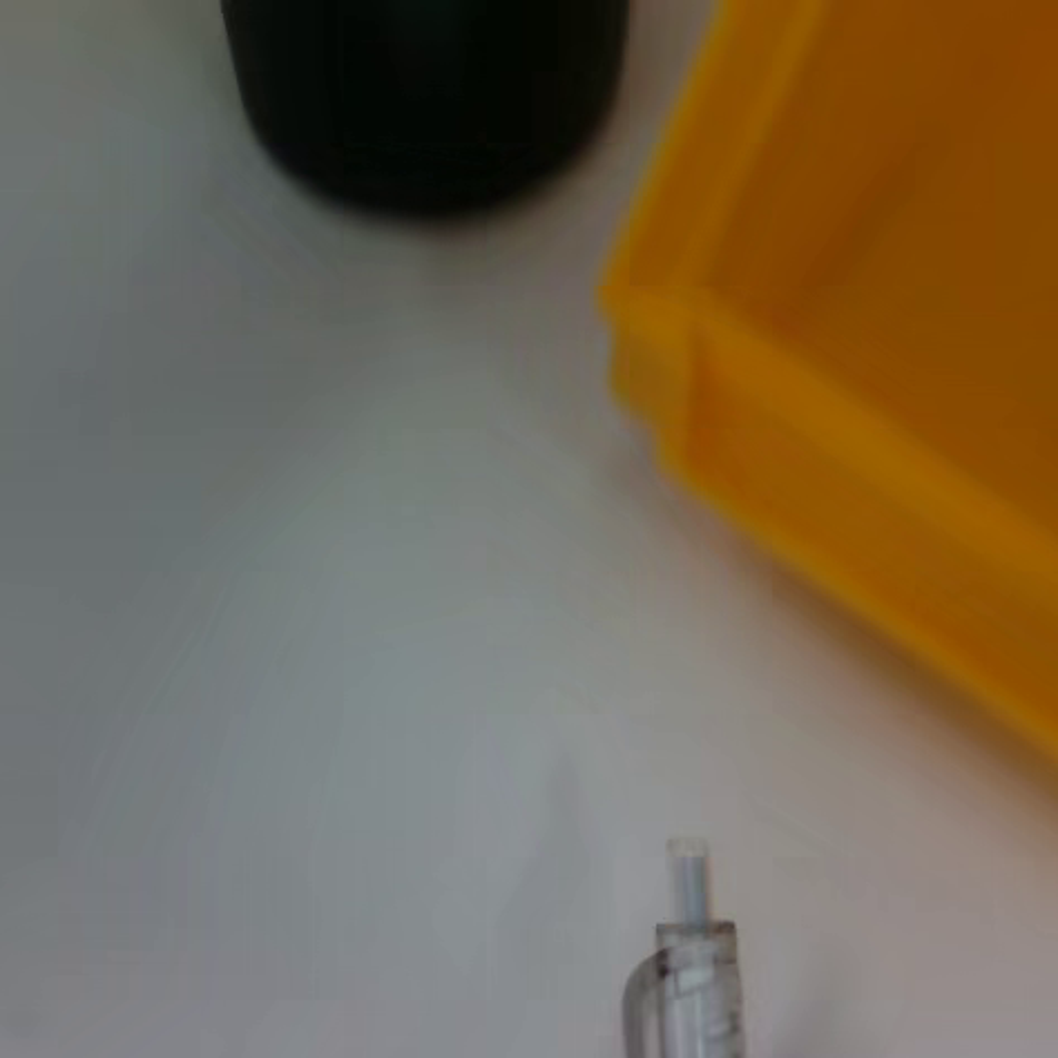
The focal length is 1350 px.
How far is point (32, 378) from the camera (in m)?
0.27
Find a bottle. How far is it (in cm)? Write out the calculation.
Pixel: (405, 106)
Edge pixels: (246, 107), (606, 107)
Apparent size = 606 - 246 = 360 px
Actual size ≈ 7.1 cm
Distance = focal length * actual size / apparent size = 1350 * 7.1 / 360 = 26.6 cm
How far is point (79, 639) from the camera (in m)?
0.25
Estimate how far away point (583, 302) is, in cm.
26.6
